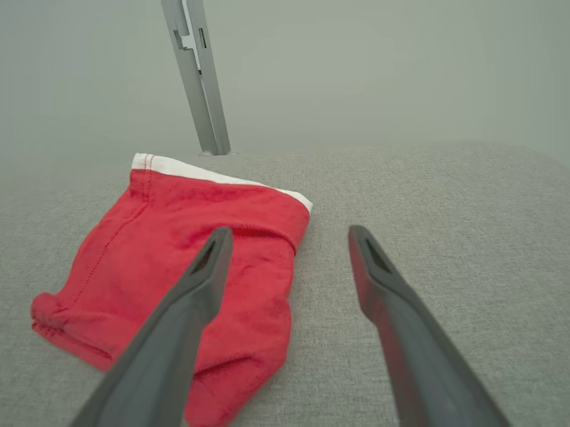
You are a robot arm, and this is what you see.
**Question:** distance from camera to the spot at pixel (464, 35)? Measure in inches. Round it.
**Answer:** 23 in

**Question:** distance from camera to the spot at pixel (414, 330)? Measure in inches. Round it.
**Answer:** 3 in

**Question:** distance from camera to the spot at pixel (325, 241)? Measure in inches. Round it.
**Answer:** 10 in

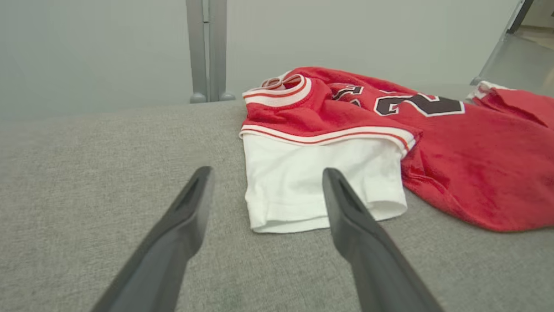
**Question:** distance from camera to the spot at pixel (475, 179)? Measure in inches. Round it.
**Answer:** 9 in

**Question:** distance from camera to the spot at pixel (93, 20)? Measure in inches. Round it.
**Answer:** 19 in

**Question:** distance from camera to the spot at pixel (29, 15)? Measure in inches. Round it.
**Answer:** 17 in

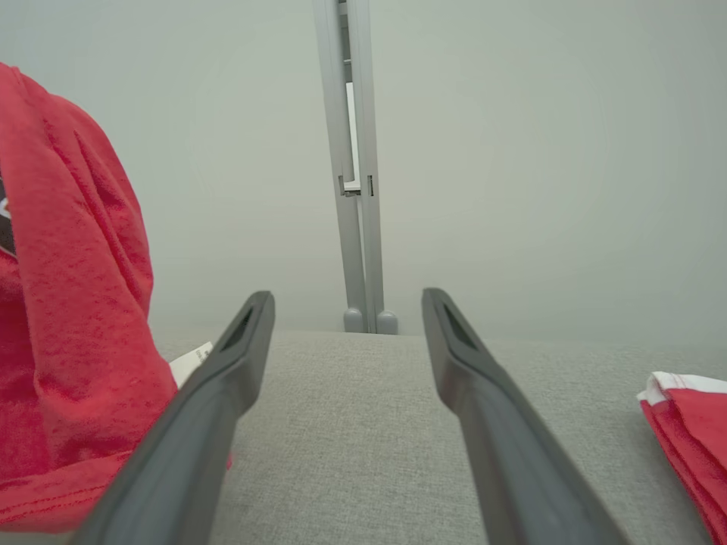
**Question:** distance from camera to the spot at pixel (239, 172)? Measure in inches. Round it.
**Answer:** 27 in

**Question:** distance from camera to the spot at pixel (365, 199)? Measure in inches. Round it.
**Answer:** 26 in

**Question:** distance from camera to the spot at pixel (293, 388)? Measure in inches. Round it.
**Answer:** 14 in

